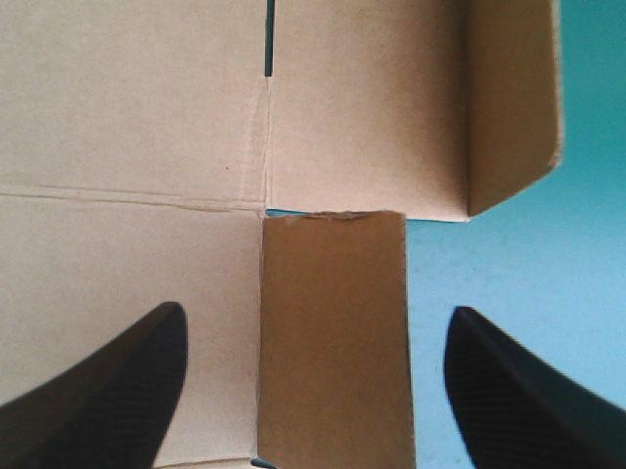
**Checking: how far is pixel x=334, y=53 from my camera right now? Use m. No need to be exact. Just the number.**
0.23

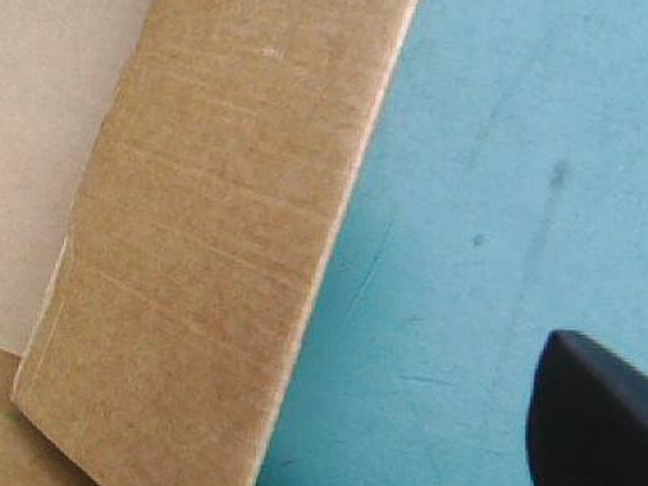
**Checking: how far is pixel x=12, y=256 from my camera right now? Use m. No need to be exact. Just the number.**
0.30

